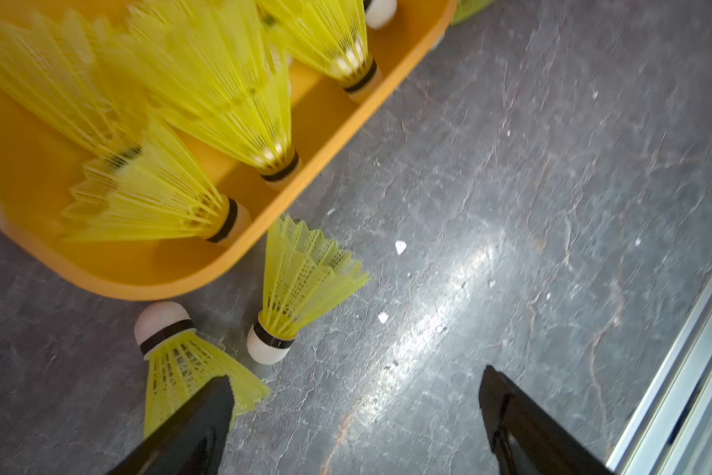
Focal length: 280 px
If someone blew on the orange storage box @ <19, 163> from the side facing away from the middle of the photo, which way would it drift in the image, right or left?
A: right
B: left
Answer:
A
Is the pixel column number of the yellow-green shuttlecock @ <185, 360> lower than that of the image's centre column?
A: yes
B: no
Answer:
A
